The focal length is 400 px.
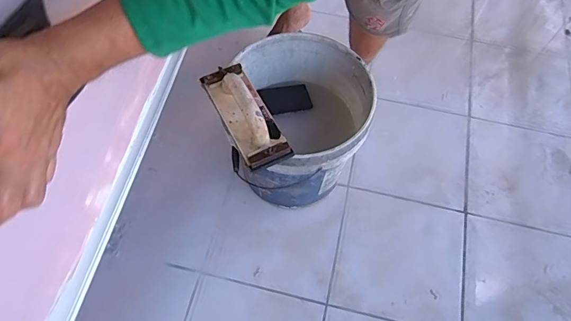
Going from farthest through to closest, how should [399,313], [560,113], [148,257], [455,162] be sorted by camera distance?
1. [560,113]
2. [455,162]
3. [148,257]
4. [399,313]

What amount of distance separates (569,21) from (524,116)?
53.3 cm

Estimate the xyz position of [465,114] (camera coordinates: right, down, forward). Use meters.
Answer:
(0.549, -0.139, 1.206)

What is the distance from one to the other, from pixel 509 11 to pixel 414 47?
452 mm

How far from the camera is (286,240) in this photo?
1001 millimetres

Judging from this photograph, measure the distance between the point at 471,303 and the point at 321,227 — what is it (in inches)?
15.24

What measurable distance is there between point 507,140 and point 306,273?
73.6 centimetres

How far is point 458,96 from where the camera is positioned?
48.86 inches

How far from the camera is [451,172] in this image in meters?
1.11

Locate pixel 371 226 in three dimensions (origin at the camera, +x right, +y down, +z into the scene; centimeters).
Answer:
(22.2, 17.2, 102.8)

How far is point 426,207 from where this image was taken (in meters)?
1.06

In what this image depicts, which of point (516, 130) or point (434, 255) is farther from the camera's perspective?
point (516, 130)

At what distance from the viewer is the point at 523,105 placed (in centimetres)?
124.7

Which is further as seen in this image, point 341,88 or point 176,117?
point 176,117

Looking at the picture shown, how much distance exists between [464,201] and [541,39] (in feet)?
2.62

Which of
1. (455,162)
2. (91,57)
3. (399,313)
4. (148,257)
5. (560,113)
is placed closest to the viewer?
(91,57)

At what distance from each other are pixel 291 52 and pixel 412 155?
18.86 inches

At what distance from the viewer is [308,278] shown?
95.2 centimetres

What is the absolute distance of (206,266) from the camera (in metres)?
0.96

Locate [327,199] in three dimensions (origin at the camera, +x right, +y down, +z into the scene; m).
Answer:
(0.112, 0.105, 1.055)

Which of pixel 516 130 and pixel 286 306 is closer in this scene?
pixel 286 306

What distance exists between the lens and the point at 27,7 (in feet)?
1.19

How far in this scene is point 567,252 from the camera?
1.03m
